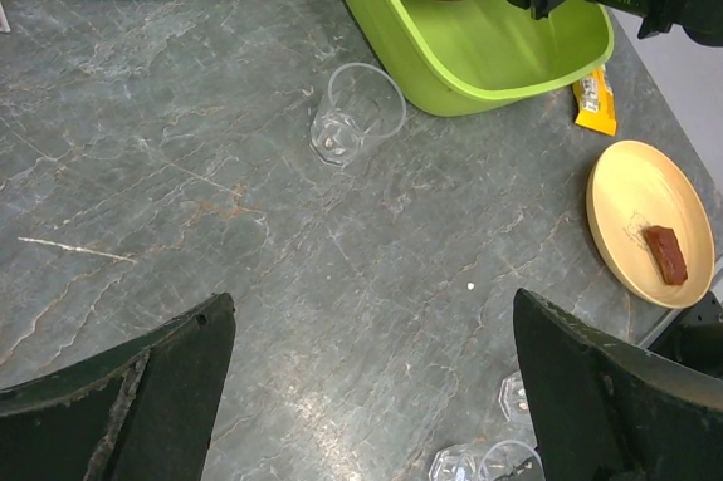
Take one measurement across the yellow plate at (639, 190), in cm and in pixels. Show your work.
True span ≈ 19.9 cm
Edge pixels: (610, 147), (689, 306)
Span in the image = √((689 − 610)² + (306 − 147)²) = 178 px
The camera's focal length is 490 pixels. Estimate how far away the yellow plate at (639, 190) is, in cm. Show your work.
Depth = focal length × true span ÷ span in the image = 490 × 19.9 ÷ 178 = 54.8 cm
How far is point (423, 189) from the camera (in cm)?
45.7
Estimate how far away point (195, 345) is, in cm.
11.7
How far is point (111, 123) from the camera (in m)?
0.351
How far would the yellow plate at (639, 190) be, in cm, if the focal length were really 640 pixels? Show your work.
Depth = focal length × true span ÷ span in the image = 640 × 19.9 ÷ 178 = 71.6 cm
